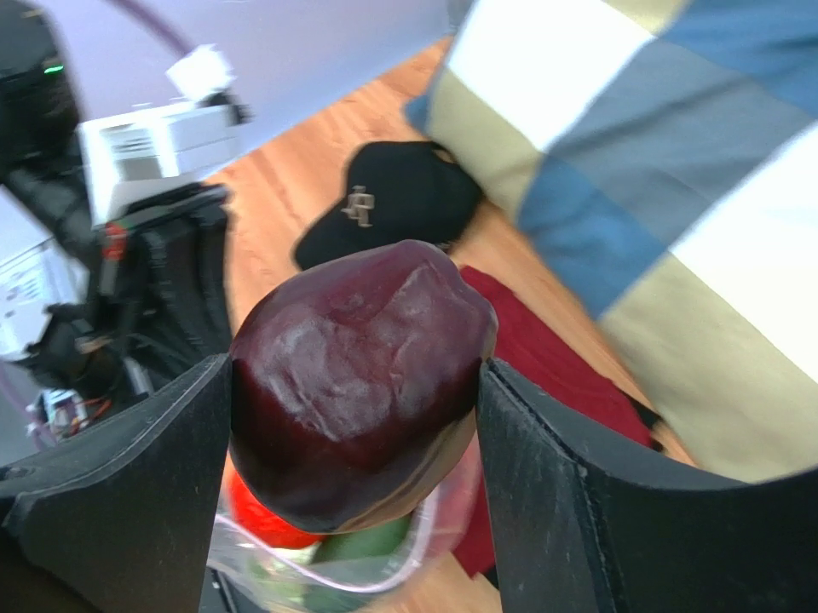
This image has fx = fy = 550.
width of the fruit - 7.8 cm
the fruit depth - 12.8 cm
